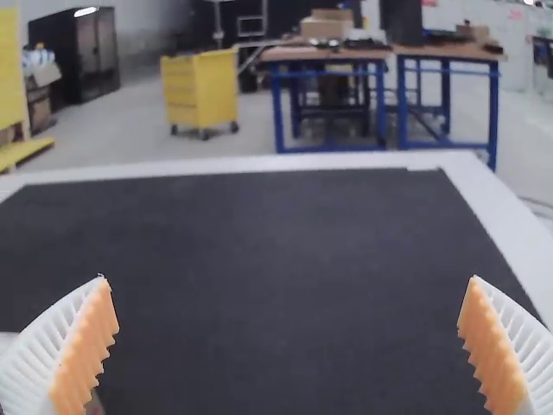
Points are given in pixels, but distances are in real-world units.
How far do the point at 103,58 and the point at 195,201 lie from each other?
6922 millimetres

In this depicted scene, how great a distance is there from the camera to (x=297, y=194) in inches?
34.62

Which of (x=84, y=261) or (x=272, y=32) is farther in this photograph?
(x=272, y=32)

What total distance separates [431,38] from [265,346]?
319.8cm

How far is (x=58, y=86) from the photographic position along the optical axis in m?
6.45

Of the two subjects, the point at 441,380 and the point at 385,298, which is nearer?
the point at 441,380

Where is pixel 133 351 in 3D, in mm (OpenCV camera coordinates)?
(-156, 140, 459)

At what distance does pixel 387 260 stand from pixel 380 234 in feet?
0.26

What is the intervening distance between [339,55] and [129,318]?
285.6 cm

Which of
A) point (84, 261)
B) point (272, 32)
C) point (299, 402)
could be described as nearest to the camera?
point (299, 402)

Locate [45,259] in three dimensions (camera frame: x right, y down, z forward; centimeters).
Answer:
(-38.3, 6.8, 67.7)

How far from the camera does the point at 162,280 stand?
603 millimetres

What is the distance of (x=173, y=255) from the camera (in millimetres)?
674

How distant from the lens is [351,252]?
2.126ft

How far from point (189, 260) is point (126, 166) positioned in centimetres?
62.7

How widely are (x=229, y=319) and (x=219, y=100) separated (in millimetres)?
4443

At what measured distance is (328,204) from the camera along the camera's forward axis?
82.7cm

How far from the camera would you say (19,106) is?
473.7cm

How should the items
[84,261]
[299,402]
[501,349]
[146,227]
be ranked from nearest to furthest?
[501,349] → [299,402] → [84,261] → [146,227]

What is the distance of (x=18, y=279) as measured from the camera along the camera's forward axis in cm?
61.5

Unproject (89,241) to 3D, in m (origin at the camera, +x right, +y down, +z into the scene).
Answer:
(-0.323, 0.040, 0.736)

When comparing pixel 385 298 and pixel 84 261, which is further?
pixel 84 261

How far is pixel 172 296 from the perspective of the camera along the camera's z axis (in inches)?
22.26
